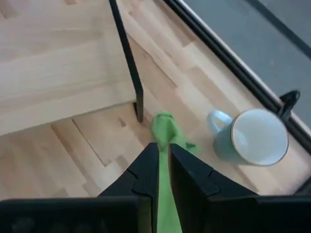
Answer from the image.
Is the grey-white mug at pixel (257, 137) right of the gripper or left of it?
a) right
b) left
a)
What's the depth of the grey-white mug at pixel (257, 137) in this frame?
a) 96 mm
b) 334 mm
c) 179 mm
b)
